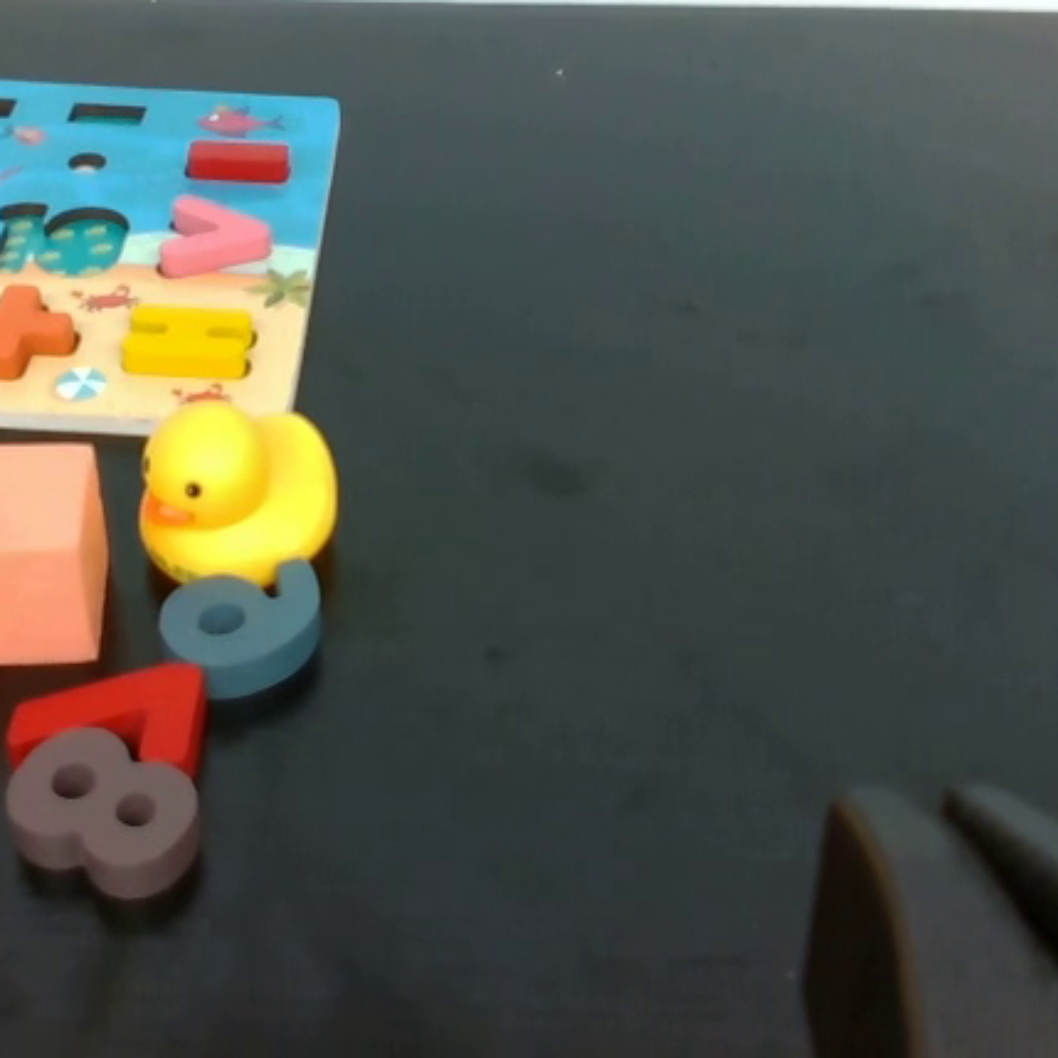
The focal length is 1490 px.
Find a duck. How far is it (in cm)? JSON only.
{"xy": [235, 494], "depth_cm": 27.6}
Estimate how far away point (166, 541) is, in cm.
28.4
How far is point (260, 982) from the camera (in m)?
0.23
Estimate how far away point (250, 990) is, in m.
0.23
